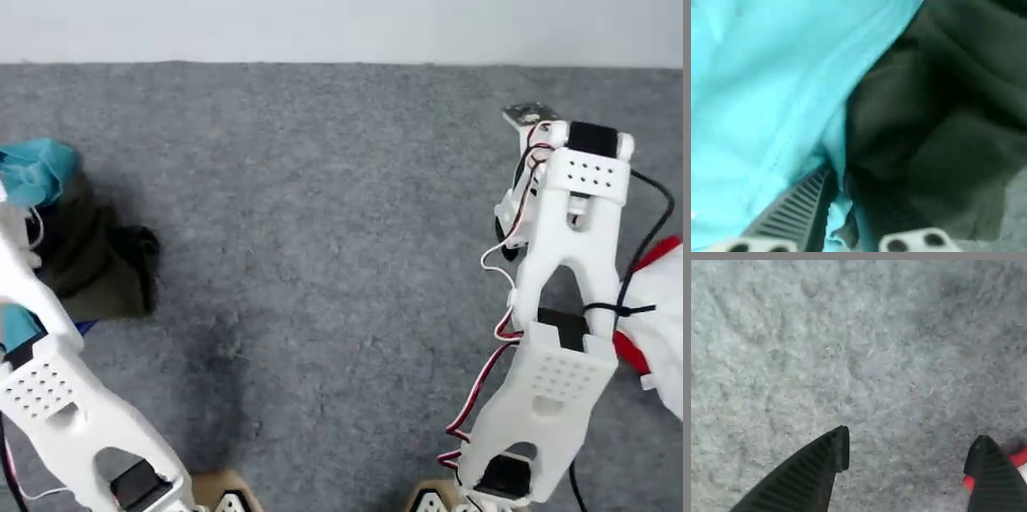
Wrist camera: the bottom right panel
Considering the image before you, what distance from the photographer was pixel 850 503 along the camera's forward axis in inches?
8.82

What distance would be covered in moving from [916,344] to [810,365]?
6.4 centimetres

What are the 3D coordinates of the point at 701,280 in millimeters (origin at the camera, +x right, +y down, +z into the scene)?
(-85, -57, 158)

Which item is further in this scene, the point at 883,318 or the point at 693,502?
the point at 693,502

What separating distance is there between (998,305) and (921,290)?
41 millimetres

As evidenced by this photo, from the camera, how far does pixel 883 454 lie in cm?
20.1

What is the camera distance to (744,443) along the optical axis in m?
0.204

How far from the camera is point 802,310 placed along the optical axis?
161 mm

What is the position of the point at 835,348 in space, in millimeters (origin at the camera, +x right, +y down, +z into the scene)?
(-13, -22, 170)

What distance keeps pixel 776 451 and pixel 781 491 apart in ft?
0.392

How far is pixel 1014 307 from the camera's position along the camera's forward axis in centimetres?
15.4

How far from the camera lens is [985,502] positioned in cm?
8.5

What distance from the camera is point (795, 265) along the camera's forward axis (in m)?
0.152

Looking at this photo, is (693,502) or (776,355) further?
(693,502)

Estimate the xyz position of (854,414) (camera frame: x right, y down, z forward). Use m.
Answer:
(-0.003, 0.018, 0.188)

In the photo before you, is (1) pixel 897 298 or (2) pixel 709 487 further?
(2) pixel 709 487

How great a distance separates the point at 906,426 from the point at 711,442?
0.135 metres

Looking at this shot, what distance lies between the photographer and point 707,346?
6.86 inches

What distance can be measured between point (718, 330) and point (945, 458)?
166 millimetres

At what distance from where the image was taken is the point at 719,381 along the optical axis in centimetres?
18.4

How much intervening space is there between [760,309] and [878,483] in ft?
0.466
